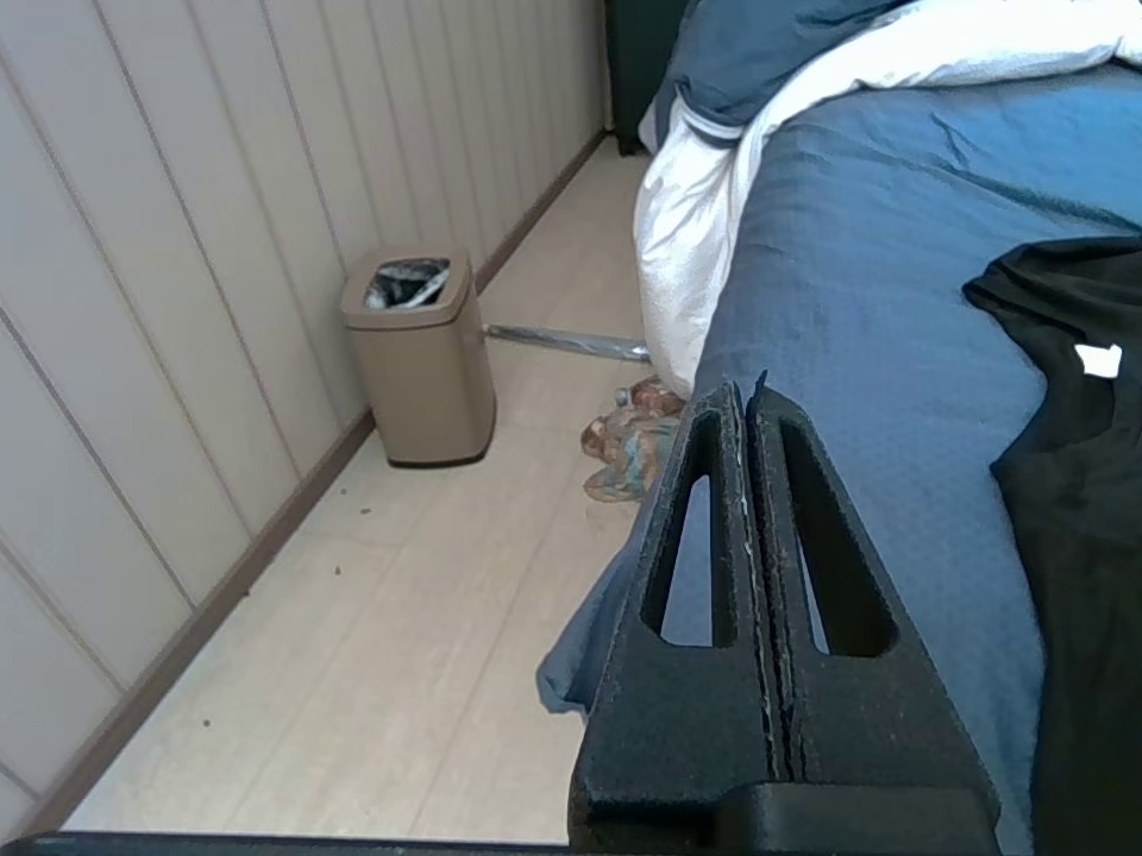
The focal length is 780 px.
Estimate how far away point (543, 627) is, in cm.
116.7
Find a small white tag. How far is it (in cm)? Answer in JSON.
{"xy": [1098, 358], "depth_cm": 47.7}
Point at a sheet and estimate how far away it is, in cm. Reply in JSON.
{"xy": [918, 180], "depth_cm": 74.2}
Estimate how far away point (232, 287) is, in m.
1.085
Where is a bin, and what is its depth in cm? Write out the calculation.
Location: (421, 358)
Endpoints: (397, 248), (442, 462)
Span in pixels = sqrt((442 - 397)**2 + (462 - 248)**2) = 219 px
Real span ~ 38.9 cm
Distance from the camera = focal length * real span / span in pixels = 780 * 38.9 / 219 = 138.5 cm
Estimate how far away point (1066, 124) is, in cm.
84.1
